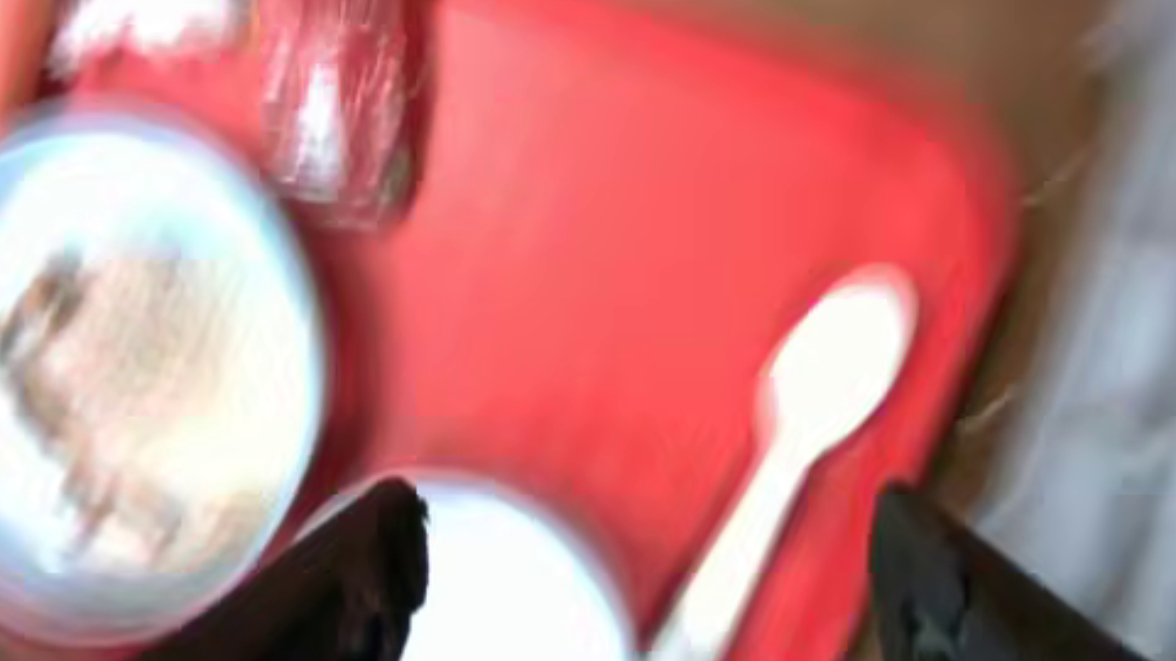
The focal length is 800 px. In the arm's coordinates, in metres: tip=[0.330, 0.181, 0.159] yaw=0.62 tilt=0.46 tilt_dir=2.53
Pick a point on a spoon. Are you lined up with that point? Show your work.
Spoon: pixel (812, 400)
Going straight down, the gripper lands at: (730, 332)
Error right in the image ≈ 0.027 m
Error up in the image ≈ -0.021 m
Image right, in the arm's axes = (cos(yaw), sin(yaw)) = (cos(0.62), sin(0.62)) = (0.814, 0.581)
Image up, in the arm's axes = (-sin(yaw), cos(yaw)) = (-0.581, 0.814)
Move = error right · image right + error up · image up = 0.027 · (0.814, 0.581) + (-0.021) · (-0.581, 0.814) = (0.034, -0.001) m
Goal = tip + move = (0.330, 0.181) + (0.034, -0.001) = (0.364, 0.180) m
Length of the move = √(0.034² + (-0.001)²) = 0.034 m
Lined up (within 0.02 m)? 0.034 ≥ 0.02, so no
